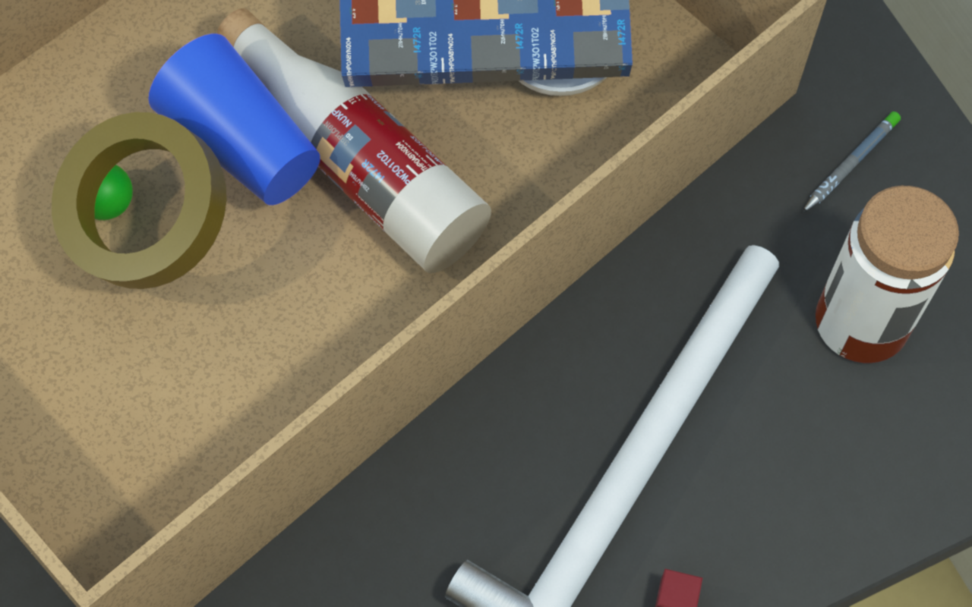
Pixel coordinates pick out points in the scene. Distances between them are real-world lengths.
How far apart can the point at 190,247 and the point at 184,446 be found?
0.417 feet

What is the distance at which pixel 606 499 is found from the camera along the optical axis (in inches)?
39.73

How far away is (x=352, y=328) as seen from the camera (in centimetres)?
108.3

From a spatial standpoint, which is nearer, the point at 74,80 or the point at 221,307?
the point at 221,307

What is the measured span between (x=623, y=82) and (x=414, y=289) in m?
0.220

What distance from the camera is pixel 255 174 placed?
1063 mm

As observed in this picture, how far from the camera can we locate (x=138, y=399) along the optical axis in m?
1.059

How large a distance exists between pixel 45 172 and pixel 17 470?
0.715 feet

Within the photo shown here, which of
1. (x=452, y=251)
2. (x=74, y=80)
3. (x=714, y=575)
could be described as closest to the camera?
(x=714, y=575)

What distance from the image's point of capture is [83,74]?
1.167 metres

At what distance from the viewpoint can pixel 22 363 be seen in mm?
1069

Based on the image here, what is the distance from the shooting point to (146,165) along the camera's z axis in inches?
44.70

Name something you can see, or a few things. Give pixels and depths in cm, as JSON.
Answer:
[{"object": "jar", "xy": [886, 273], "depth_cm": 97.1}]

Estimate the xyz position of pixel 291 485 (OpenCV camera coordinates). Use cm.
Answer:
(-11.6, 10.8, 97.8)

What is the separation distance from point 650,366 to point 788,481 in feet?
0.379

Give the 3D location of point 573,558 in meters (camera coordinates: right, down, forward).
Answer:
(0.053, 0.154, 0.993)

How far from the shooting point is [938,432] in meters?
1.059

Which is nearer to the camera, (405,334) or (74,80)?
(405,334)
